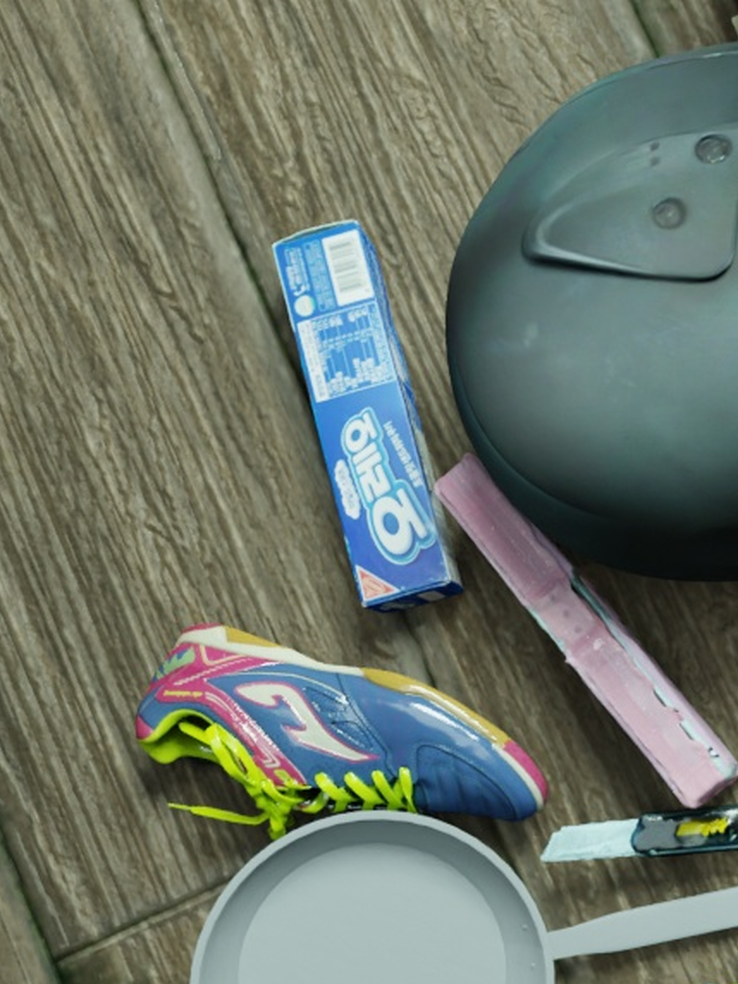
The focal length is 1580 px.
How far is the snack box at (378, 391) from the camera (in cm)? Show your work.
Edges: (318, 227), (413, 606)
Real size across the line of sight ≈ 23.2 cm
Size in pixels = √((413 − 318)² + (606 − 227)²) = 391 px
Distance from the camera = focal length × real size ÷ size in pixels = 1580 × 23.2 ÷ 391 = 93.7 cm
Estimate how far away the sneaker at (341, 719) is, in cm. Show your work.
Edges: (141, 700), (538, 812)
Real size across the line of sight ≈ 23.7 cm
Size in pixels = √((538 − 141)² + (812 − 700)²) = 412 px
Distance from the camera = focal length × real size ÷ size in pixels = 1580 × 23.7 ÷ 412 = 90.9 cm
